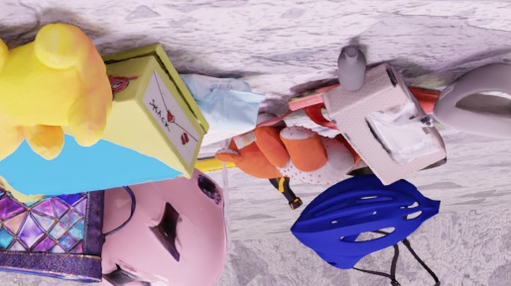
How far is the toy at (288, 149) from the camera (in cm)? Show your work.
Opposite edges: (229, 144), (360, 160)
Physical span: about 17.4 cm
Span in pixels = sqrt((360 - 229)^2 + (160 - 144)^2) = 132 px
Focal length: about 910 px
Depth = focal length * physical span / span in pixels = 910 * 17.4 / 132 = 120.0 cm
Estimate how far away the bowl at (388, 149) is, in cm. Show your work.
Opposite edges: (348, 142), (443, 142)
Physical span: about 14.7 cm
Span in pixels = 443 - 348 = 95 px
Depth = focal length * physical span / span in pixels = 910 * 14.7 / 95 = 140.8 cm
